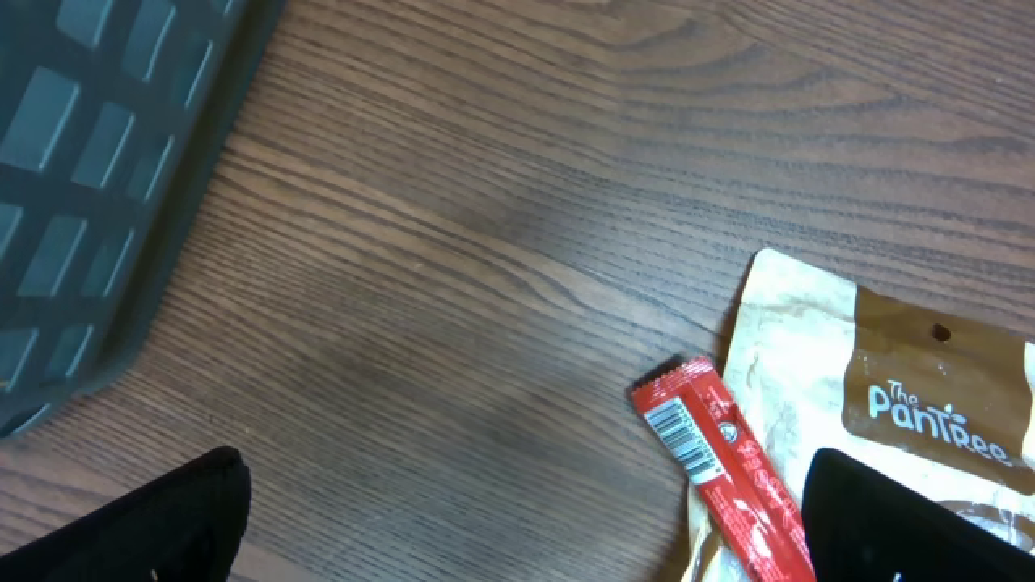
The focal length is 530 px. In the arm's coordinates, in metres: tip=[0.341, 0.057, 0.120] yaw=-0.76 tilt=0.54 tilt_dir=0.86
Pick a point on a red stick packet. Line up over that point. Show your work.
Red stick packet: pixel (684, 403)
Going straight down, the gripper lands at: (525, 397)
Error right in the image ≈ 0.063 m
Error up in the image ≈ 0.001 m
Image right, in the arm's axes = (cos(yaw), sin(yaw)) = (cos(-0.76), sin(-0.76)) = (0.725, -0.689)
Image up, in the arm's axes = (-sin(yaw), cos(yaw)) = (0.689, 0.725)
Move = error right · image right + error up · image up = 0.063 · (0.725, -0.689) + 0.001 · (0.689, 0.725) = (0.046, -0.043) m
Goal = tip + move = (0.341, 0.057) + (0.046, -0.043) = (0.387, 0.014) m
Distance to move = √(0.046² + (-0.043)²) = 0.063 m
Lined up to begin with (within 0.02 m)? 0.063 ≥ 0.02, so no
